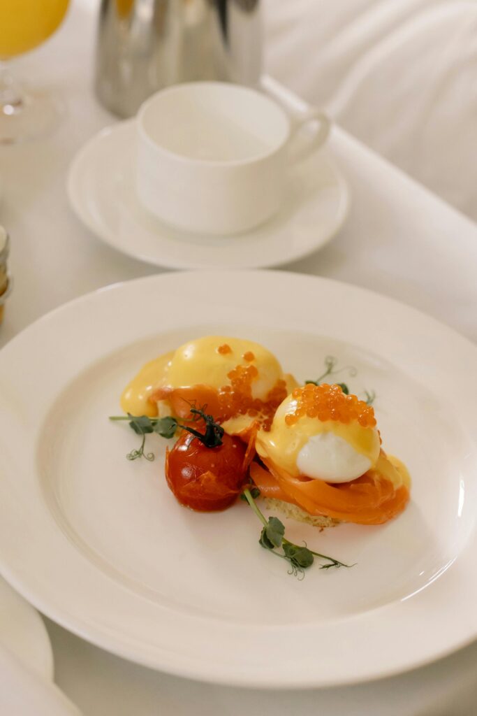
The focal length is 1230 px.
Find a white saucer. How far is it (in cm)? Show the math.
Location: (195, 250)
Endpoints: (68, 192), (338, 227)
Size in pixels = sqrt((338 - 68)^2 + (227 - 192)^2) = 272 px
Real size ≈ 16.0 cm
Distance = focal length * real size / size in pixels = 1230 * 16.0 / 272 = 72.4 cm
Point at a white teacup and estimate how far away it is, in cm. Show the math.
Location: (217, 155)
Endpoints: (137, 168), (326, 137)
Size in pixels = sqrt((326 - 137)^2 + (168 - 137)^2) = 192 px
Real size ≈ 11.0 cm
Distance = focal length * real size / size in pixels = 1230 * 11.0 / 192 = 70.5 cm
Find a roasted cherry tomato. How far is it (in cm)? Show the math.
Location: (206, 472)
Endpoints: (166, 475), (246, 469)
Size in pixels = sqrt((246 - 166)^2 + (475 - 469)^2) = 80 px
Real size ≈ 3.7 cm
Distance = focal length * real size / size in pixels = 1230 * 3.7 / 80 = 56.9 cm
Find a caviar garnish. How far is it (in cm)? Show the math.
Location: (329, 405)
Endpoints: (293, 397), (373, 412)
Size in pixels = sqrt((373 - 293)^2 + (412 - 397)^2) = 81 px
Real size ≈ 3.7 cm
Distance = focal length * real size / size in pixels = 1230 * 3.7 / 81 = 56.2 cm
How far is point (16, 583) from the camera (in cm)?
50.8
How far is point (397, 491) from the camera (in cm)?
56.8
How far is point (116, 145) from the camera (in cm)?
76.9
